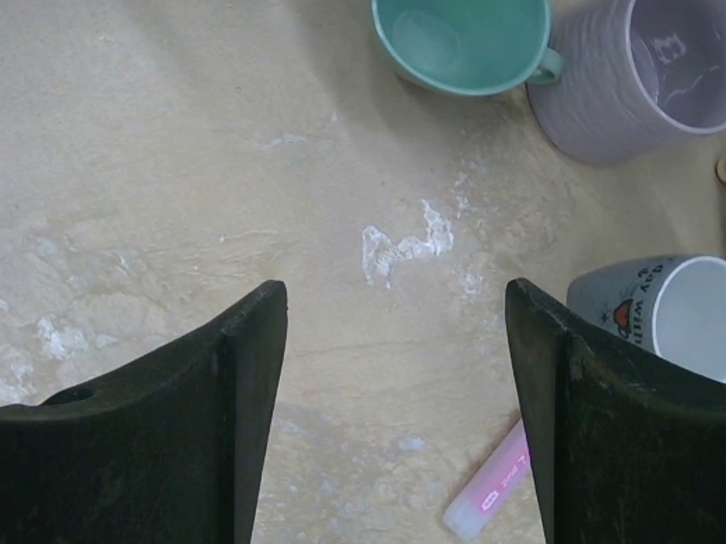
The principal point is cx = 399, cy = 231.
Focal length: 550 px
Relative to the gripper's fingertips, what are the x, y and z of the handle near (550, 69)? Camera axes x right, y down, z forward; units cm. (8.2, -10.3, 14.4)
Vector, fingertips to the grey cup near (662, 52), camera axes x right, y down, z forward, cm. (16.7, -12.9, 19.5)
